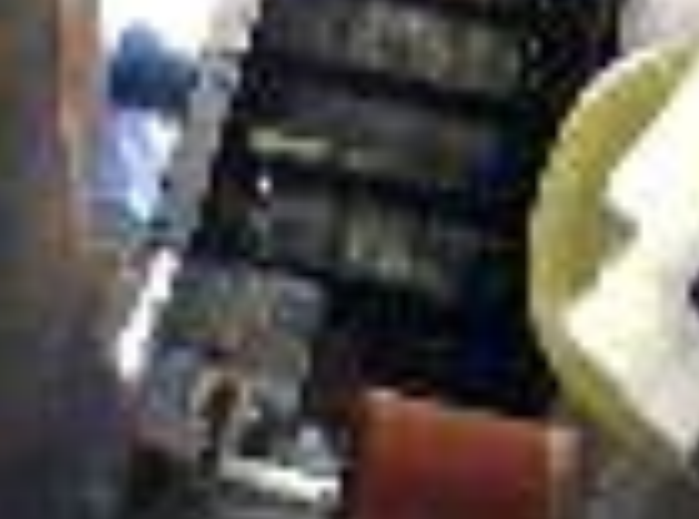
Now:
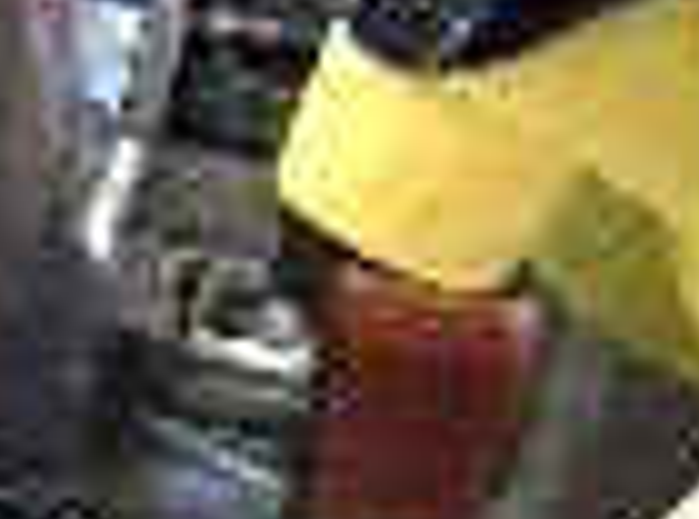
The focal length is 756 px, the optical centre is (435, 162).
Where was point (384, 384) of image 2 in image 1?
[412, 507]
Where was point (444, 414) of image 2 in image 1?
out of view
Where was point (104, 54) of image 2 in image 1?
[141, 168]
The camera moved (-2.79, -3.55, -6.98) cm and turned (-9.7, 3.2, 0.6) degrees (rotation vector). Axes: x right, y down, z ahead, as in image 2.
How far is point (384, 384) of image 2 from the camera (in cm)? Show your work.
In image 1: (412, 507)
Lens distortion: too large to triangulate
Estimated depth ≈ 288.4 cm
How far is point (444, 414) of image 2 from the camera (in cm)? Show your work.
In image 1: out of view, so can't triangulate
Estimated depth ≈ 296.0 cm
